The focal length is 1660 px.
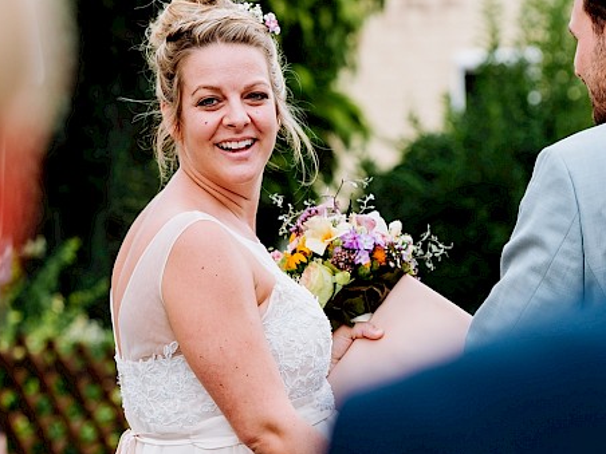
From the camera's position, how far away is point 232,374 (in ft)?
10.7

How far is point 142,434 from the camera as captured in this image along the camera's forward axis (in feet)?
12.0

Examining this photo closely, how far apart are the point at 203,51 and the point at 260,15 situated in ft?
0.73

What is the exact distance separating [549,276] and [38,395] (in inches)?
339

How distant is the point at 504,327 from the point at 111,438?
8.36m

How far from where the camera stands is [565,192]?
9.52 ft

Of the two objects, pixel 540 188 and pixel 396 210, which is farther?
pixel 396 210

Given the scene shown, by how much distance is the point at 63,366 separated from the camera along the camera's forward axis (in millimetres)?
11020

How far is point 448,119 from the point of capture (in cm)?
1036

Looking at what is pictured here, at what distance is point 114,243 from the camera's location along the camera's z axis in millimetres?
13740

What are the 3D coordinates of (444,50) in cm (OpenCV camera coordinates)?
(240, -300, 2822)

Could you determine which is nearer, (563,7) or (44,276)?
(44,276)

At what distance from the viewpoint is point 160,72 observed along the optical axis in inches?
155

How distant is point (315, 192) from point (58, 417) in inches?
109

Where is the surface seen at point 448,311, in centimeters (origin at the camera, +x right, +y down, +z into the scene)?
(32, 19, 367)

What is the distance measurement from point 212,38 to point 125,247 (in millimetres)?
560

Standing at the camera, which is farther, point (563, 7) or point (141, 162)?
point (563, 7)

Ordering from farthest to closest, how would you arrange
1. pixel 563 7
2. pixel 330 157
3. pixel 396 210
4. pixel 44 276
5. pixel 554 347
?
pixel 563 7 → pixel 330 157 → pixel 44 276 → pixel 396 210 → pixel 554 347

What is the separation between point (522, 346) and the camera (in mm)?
1017

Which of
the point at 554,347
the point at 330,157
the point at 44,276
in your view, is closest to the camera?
the point at 554,347

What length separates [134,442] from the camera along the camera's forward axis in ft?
12.2

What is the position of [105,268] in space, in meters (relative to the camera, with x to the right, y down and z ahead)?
(-1.62, 0.34, 13.65)

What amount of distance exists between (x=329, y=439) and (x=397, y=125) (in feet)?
88.8
